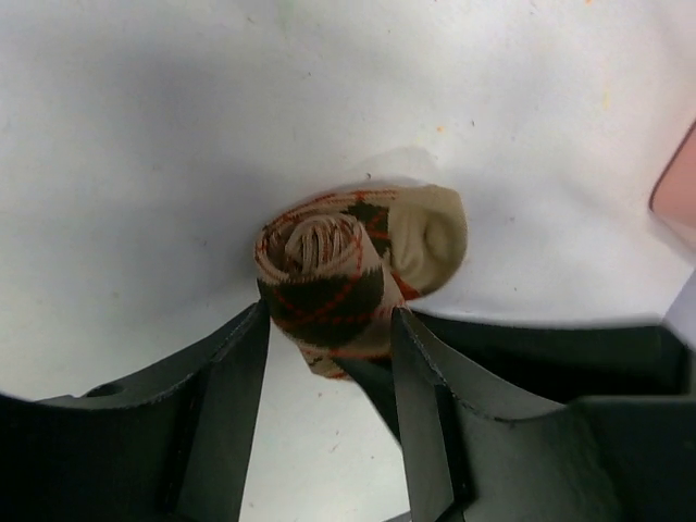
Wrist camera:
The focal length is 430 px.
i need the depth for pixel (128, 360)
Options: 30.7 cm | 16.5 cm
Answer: 16.5 cm
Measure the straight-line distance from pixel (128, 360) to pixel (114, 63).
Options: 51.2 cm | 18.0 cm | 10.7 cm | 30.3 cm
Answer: 10.7 cm
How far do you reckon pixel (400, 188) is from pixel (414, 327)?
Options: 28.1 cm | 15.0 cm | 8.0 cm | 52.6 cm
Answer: 8.0 cm
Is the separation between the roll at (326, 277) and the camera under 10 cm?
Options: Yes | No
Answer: No
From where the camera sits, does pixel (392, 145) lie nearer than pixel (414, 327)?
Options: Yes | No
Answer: No
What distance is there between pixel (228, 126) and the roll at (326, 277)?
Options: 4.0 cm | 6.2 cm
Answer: 6.2 cm
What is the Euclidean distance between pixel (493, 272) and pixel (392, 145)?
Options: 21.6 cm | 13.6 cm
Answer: 13.6 cm
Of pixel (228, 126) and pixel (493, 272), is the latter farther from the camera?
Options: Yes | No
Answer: Yes
